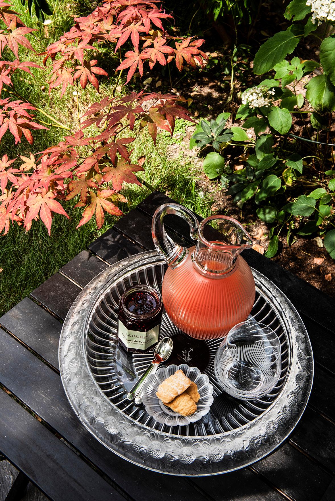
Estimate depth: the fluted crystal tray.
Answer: Estimated at 84.0 cm.
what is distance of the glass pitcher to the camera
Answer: Somewhere near 78.4 cm.
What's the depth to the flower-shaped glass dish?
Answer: The camera is 77.8 cm from the flower-shaped glass dish.
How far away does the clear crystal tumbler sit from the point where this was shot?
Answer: 82.2 cm, roughly.
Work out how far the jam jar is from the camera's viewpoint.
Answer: I'd estimate 78.0 cm.
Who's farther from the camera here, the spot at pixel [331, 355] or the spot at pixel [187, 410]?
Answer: The spot at pixel [331, 355] sits farther back.
